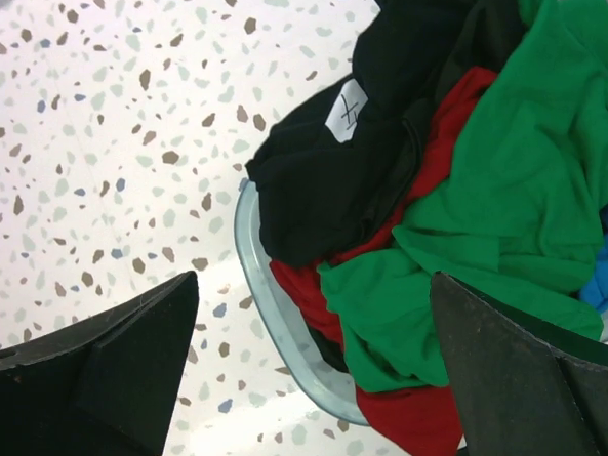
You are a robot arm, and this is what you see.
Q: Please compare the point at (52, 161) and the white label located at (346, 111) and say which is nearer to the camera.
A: the white label located at (346, 111)
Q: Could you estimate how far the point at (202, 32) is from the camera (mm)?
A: around 469mm
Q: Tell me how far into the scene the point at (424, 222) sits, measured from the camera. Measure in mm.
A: around 293mm
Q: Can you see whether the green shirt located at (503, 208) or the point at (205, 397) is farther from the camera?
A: the point at (205, 397)
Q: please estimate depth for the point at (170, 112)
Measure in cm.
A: around 47.2cm
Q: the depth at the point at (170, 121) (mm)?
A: around 471mm
